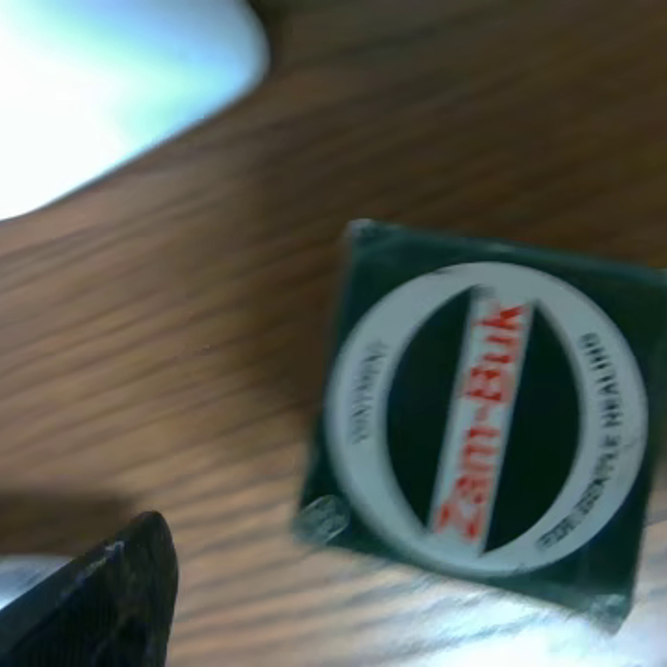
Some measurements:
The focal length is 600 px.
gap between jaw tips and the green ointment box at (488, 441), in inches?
0.9 in
